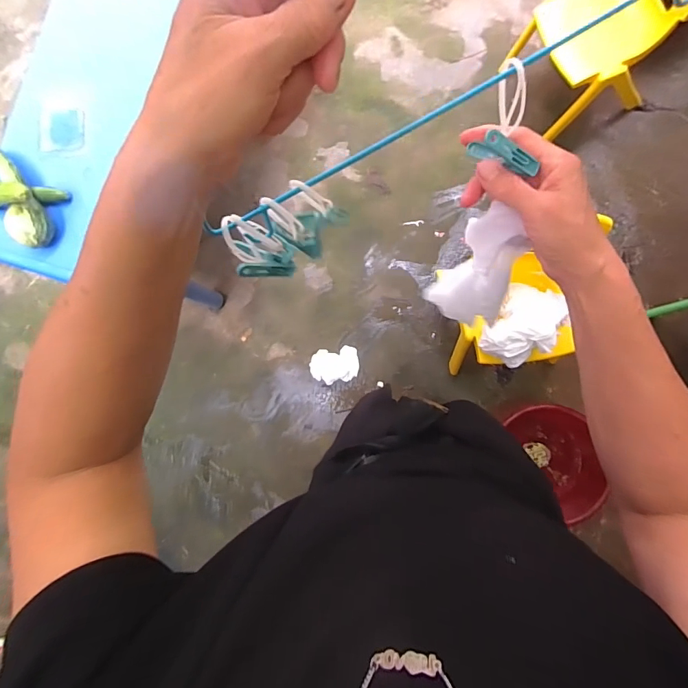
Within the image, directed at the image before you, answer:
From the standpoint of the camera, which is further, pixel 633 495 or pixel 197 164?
pixel 633 495

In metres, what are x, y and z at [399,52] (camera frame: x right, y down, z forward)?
(0.189, -0.997, 1.412)

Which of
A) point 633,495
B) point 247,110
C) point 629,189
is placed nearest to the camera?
point 247,110

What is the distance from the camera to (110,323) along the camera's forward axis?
232 mm

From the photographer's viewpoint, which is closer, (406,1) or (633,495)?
(633,495)

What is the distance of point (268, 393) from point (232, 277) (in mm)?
412

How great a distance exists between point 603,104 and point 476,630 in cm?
157.8

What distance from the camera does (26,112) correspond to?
1129mm

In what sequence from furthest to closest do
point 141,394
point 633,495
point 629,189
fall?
point 629,189 > point 633,495 > point 141,394

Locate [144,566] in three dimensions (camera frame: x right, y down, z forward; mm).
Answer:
(-120, 134, 248)

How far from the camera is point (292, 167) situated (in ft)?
4.667

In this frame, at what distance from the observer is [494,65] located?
4.573 feet

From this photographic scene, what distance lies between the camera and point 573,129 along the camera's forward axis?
1.382 metres

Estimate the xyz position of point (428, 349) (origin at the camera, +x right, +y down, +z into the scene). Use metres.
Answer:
(0.280, 0.017, 1.365)

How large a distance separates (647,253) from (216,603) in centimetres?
153.9

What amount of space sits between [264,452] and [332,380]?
0.331 metres

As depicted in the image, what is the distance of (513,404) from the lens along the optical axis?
130.0cm

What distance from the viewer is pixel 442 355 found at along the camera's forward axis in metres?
1.367

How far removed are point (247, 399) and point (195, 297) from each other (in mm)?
385

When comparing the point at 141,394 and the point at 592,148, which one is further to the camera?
the point at 592,148

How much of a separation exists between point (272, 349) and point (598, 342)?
115.7 cm

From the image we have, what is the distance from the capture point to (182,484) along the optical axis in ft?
4.446

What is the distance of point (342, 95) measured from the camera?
1437 millimetres
